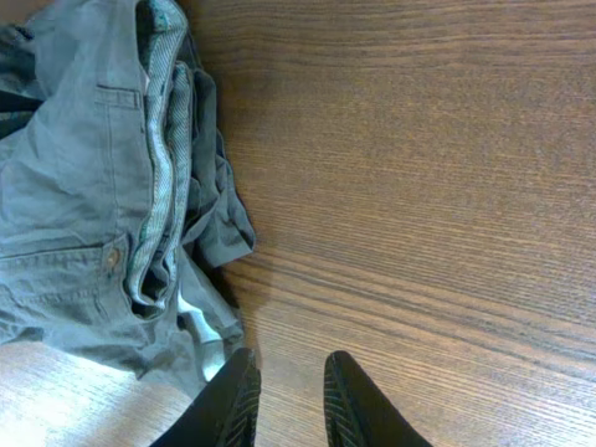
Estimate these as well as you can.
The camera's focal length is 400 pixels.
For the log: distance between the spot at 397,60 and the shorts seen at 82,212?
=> 9.2 inches
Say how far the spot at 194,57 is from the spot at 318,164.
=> 5.2 inches
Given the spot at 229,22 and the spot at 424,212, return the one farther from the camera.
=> the spot at 229,22
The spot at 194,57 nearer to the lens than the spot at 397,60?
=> no
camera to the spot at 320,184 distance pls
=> 11.0 inches
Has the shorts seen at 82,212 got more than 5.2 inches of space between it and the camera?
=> yes
